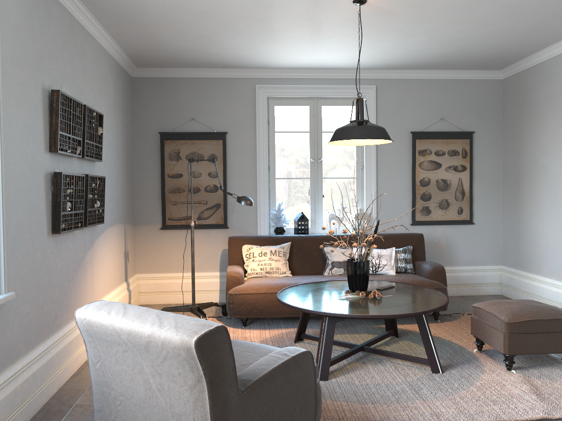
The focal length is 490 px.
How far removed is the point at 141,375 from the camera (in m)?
1.98

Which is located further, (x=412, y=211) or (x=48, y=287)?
(x=412, y=211)

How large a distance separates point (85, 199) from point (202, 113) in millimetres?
2274

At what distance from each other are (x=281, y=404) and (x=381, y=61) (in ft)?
14.1

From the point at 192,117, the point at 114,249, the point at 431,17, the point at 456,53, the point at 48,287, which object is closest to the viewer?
the point at 48,287

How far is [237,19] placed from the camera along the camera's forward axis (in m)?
4.06

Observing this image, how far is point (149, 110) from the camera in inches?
223

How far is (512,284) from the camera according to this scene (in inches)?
226

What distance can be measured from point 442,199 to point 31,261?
4.60 meters

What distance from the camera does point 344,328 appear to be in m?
4.54

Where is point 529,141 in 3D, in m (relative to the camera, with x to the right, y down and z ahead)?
(2.78, -0.74, 5.44)

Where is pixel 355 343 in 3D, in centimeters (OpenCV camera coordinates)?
(62, 114, 407)

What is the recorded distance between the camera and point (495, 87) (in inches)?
235

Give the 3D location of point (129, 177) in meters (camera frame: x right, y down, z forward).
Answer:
(-1.70, -0.34, 5.48)

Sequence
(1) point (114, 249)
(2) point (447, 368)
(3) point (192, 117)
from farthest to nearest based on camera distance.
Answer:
(3) point (192, 117)
(1) point (114, 249)
(2) point (447, 368)

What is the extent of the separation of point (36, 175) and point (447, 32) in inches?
143

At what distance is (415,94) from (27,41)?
14.3ft

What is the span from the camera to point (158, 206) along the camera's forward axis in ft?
18.7

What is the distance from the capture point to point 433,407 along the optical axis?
2.87m

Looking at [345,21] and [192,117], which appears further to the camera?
[192,117]

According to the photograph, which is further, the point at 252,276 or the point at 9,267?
the point at 252,276

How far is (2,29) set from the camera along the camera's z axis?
8.58ft

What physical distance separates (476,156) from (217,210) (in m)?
3.23
